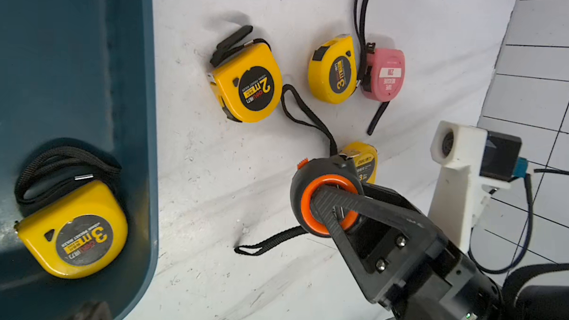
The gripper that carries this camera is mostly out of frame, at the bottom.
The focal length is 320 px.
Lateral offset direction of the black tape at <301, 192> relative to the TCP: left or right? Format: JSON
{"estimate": "right"}
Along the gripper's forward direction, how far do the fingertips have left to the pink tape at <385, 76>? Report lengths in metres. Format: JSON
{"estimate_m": 0.293}
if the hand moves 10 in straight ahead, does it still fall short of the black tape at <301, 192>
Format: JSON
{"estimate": false}
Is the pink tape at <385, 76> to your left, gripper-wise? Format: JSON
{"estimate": false}
